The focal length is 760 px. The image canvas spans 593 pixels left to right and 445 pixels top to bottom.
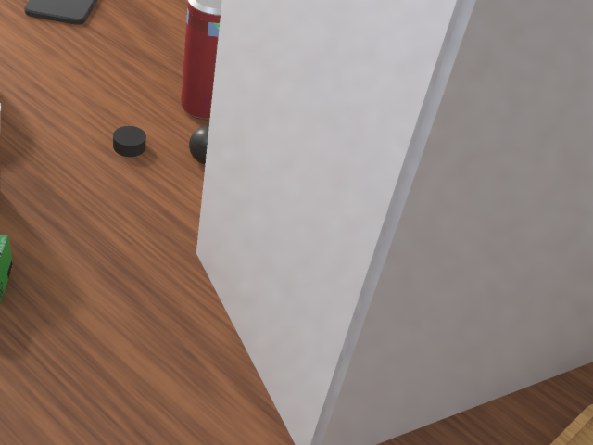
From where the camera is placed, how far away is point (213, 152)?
595 millimetres

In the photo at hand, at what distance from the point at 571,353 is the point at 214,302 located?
0.986 ft

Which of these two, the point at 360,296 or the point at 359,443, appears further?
the point at 359,443

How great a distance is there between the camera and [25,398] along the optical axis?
1.824ft

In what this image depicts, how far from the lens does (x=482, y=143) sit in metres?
0.370

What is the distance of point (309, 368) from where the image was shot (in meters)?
0.513

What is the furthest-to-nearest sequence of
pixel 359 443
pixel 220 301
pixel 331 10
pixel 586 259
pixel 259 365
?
1. pixel 220 301
2. pixel 259 365
3. pixel 359 443
4. pixel 586 259
5. pixel 331 10

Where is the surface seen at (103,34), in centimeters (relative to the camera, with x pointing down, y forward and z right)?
(-22.8, 92.5, -23.5)

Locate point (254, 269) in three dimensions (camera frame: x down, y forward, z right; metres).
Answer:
(0.035, 0.567, -0.031)

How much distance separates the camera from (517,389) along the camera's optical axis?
632 millimetres

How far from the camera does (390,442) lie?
578 millimetres

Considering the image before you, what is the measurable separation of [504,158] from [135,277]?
0.371 meters

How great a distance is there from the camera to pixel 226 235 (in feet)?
1.990

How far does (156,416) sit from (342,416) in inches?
5.65

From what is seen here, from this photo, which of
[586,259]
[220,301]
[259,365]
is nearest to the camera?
[586,259]

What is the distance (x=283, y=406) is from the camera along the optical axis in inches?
22.39

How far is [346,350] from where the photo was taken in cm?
46.5

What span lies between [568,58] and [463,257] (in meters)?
0.131

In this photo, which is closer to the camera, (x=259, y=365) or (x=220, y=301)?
(x=259, y=365)

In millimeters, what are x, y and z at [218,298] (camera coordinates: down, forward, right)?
(66, 653, -67)

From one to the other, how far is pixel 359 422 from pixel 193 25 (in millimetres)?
431

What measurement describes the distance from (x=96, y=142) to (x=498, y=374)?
1.483 ft
